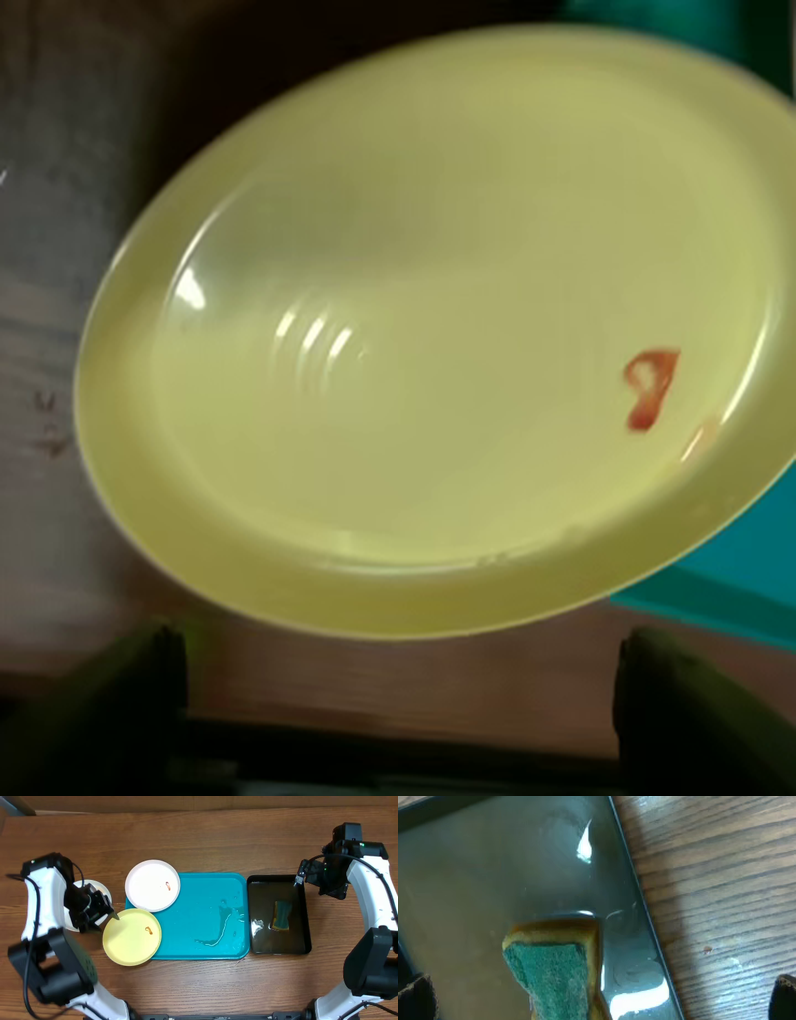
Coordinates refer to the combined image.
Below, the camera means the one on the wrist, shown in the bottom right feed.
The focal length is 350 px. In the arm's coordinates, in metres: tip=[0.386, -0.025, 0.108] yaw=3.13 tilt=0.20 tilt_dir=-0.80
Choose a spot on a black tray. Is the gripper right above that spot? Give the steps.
Black tray: at (476, 877)
Where the gripper would land: (630, 871)
Error right in the picture ≈ -0.096 m
Error up in the picture ≈ -0.009 m
Picture right, in the arm's axes = (cos(yaw), sin(yaw)) = (cos(3.13), sin(3.13)) = (-1.000, 0.012)
Picture up, in the arm's axes = (-sin(yaw), cos(yaw)) = (-0.012, -1.000)
Move = error right * picture right + error up * picture up = -0.096 * (-1.000, 0.012) + (-0.009) * (-0.012, -1.000) = (0.096, 0.008) m
Target = tip + move = (0.386, -0.025) + (0.096, 0.008) = (0.482, -0.017) m
Distance to move = sqrt(0.096^2 + 0.008^2) = 0.096 m
Lined up (within 0.02 m)? 0.096 >= 0.02, so no
